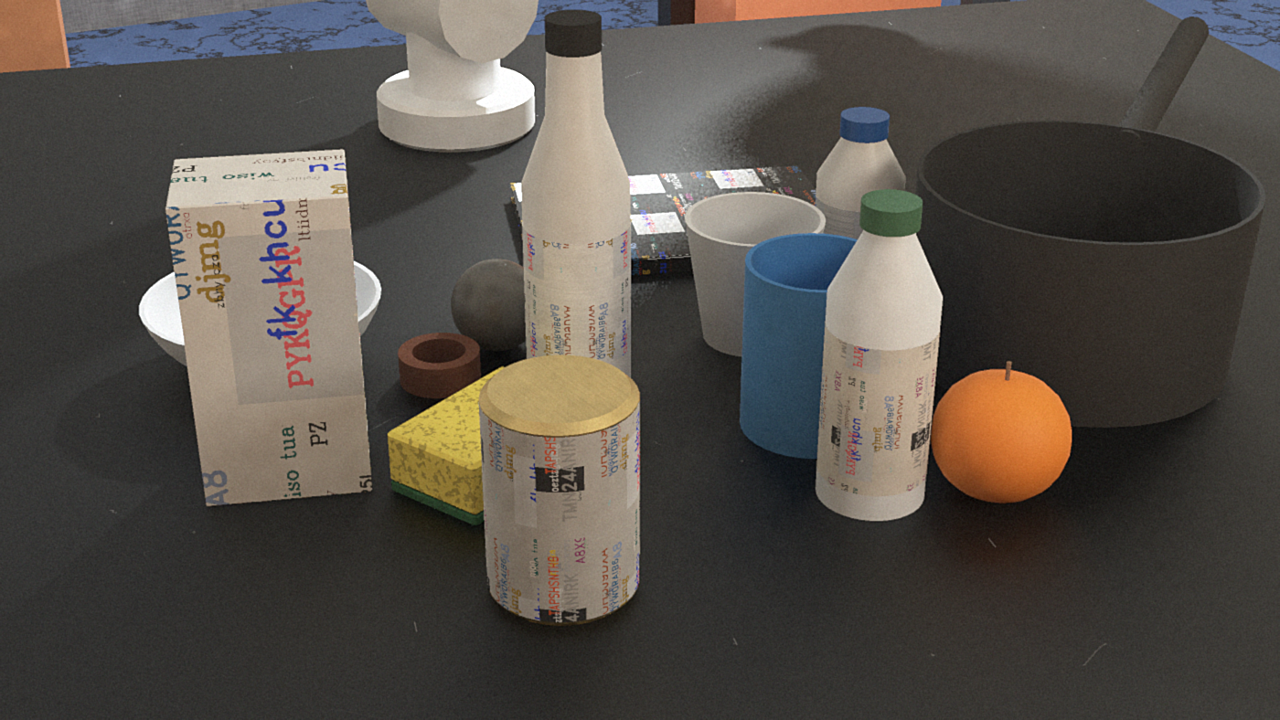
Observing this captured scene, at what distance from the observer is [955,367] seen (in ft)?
3.261

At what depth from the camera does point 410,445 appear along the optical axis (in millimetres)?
880

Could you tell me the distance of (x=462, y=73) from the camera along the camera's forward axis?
4.447 ft

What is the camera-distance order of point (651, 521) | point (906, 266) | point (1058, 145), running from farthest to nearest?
point (1058, 145) → point (651, 521) → point (906, 266)

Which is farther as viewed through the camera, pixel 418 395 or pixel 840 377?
pixel 418 395

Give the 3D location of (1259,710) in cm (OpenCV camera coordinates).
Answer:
(27.3, 15.4, 74.4)

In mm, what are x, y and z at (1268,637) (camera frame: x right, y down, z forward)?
(294, 130, 791)

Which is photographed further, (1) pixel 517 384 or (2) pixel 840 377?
(2) pixel 840 377

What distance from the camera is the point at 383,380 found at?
39.96 inches

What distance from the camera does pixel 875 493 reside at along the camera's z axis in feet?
2.859

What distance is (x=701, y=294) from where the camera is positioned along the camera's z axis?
1.039 metres

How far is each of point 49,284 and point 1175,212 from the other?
740 millimetres

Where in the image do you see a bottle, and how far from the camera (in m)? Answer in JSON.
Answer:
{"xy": [576, 208], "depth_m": 0.901}

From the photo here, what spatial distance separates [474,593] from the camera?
32.33 inches

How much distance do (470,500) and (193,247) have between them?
0.615 feet

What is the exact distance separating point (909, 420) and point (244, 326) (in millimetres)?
338

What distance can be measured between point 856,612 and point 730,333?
0.270m

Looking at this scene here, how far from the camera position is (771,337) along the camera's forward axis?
0.911m
